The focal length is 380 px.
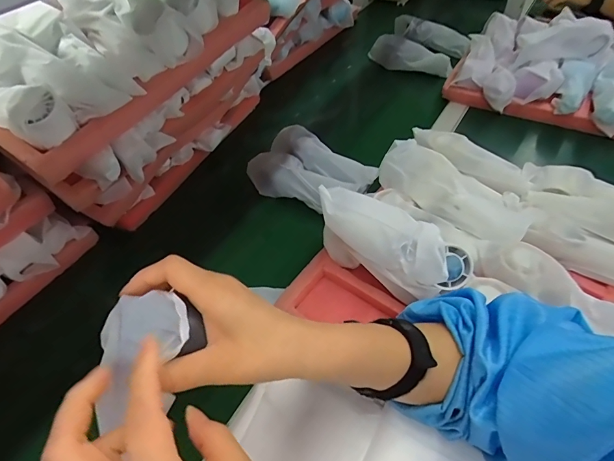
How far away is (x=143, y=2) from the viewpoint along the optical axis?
0.491 meters

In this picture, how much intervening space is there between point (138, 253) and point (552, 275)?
60.5 centimetres

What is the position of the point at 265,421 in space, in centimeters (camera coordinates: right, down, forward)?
(-4.1, 18.8, 36.7)

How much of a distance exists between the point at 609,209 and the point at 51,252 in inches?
29.17

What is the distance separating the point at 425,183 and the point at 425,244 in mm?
122

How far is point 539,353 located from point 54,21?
0.637m

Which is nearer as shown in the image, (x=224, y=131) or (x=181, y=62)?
(x=181, y=62)

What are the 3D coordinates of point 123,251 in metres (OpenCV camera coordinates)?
(-0.308, 0.036, 0.628)

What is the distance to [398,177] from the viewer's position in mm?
521

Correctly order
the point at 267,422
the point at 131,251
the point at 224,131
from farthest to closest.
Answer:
the point at 224,131
the point at 131,251
the point at 267,422

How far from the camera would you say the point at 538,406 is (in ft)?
0.850

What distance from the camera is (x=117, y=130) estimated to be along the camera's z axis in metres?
0.503

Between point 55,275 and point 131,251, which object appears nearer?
point 55,275

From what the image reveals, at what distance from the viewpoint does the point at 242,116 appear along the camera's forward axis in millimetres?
813

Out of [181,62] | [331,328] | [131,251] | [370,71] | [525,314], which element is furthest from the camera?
[370,71]

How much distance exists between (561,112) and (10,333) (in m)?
1.007

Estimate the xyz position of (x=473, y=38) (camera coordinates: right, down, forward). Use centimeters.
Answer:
(37.3, -43.1, 85.6)

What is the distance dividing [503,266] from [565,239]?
3.72 inches

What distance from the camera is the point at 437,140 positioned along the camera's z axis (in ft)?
1.983

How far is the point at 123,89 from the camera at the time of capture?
473 millimetres

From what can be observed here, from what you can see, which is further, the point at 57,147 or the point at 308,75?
the point at 308,75

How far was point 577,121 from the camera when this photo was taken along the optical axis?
2.333 ft

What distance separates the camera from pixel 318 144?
0.649 metres
